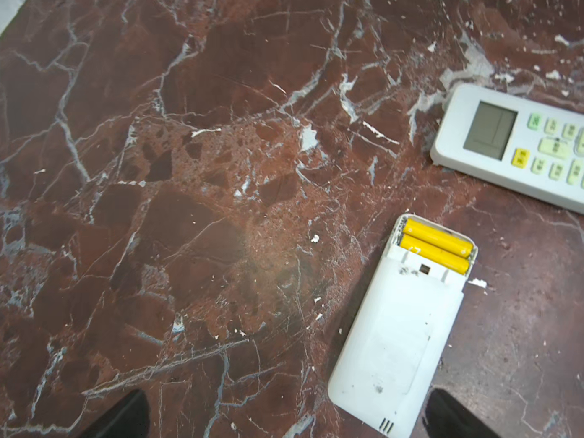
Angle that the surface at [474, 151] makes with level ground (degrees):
2°
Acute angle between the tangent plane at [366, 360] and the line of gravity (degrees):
88°
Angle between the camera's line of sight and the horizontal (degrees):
72°
